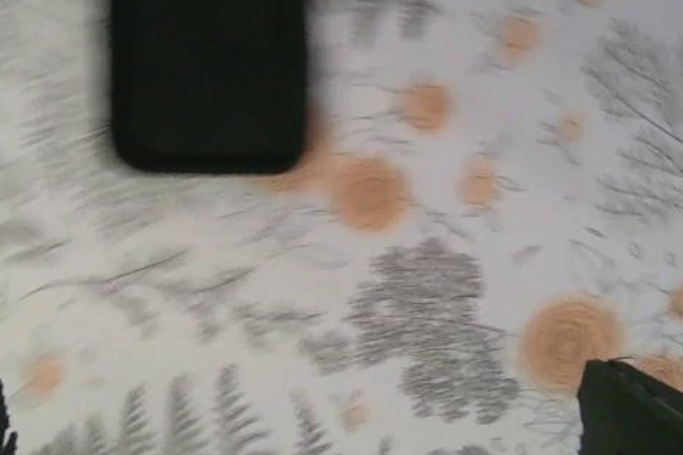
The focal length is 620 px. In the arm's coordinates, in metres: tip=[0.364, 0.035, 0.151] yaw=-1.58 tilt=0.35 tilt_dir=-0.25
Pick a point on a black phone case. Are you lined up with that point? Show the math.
Black phone case: at (207, 6)
Where the gripper would land: (268, 234)
Offset right in the image: about -0.021 m
Offset up in the image: about 0.085 m
Image right, in the arm's axes = (cos(yaw), sin(yaw)) = (cos(-1.58), sin(-1.58)) = (-0.009, -1.000)
Image up, in the arm's axes = (-sin(yaw), cos(yaw)) = (1.000, -0.009)
Move = offset right * image right + offset up * image up = -0.021 * (-0.009, -1.000) + 0.085 * (1.000, -0.009) = (0.085, 0.020) m
New position = tip + move = (0.364, 0.035) + (0.085, 0.020) = (0.449, 0.055) m
Distance to move = sqrt(0.085^2 + 0.020^2) = 0.087 m
Lined up (within 0.02 m)? 0.087 >= 0.02, so no
